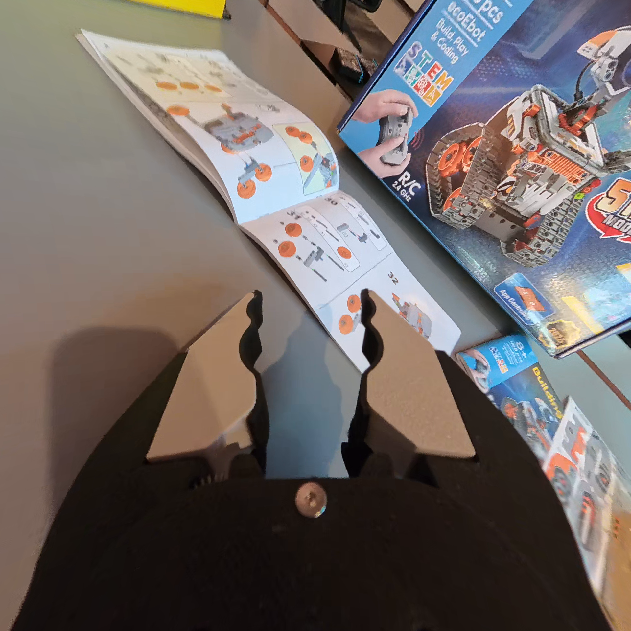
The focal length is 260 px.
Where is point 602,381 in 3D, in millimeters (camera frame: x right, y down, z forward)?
(380, 88, 350)

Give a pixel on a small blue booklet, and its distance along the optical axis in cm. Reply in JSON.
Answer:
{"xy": [512, 385], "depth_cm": 24.9}

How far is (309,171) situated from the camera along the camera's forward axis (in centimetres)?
22.5

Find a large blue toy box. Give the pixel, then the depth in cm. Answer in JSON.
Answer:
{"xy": [512, 153], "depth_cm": 22.5}

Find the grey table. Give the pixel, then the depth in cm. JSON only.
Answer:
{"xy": [102, 256], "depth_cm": 14.0}

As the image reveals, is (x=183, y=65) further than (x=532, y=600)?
Yes

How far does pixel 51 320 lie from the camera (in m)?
0.119

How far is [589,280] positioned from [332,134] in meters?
0.296

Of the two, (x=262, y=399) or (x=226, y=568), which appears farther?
(x=262, y=399)

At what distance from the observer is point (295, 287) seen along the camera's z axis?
0.602ft

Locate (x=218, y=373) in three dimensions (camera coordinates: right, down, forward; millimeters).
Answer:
(-31, 18, 83)

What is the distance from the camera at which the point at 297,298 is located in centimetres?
18.6

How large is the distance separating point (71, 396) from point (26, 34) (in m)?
0.247

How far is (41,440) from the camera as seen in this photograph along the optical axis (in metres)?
0.102

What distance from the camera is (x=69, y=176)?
149mm

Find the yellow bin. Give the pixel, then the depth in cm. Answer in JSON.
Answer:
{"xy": [184, 5], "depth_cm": 26.7}

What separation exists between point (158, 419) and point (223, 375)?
0.79 inches

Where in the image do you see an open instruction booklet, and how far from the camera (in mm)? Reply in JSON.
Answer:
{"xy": [273, 204], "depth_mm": 206}

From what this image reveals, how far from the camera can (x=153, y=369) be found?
12.8 centimetres

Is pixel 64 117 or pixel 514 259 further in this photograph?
pixel 514 259

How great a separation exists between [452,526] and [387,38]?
532.2cm

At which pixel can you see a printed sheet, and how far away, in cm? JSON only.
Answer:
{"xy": [587, 478], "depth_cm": 24.1}

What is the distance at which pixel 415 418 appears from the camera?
0.228 ft
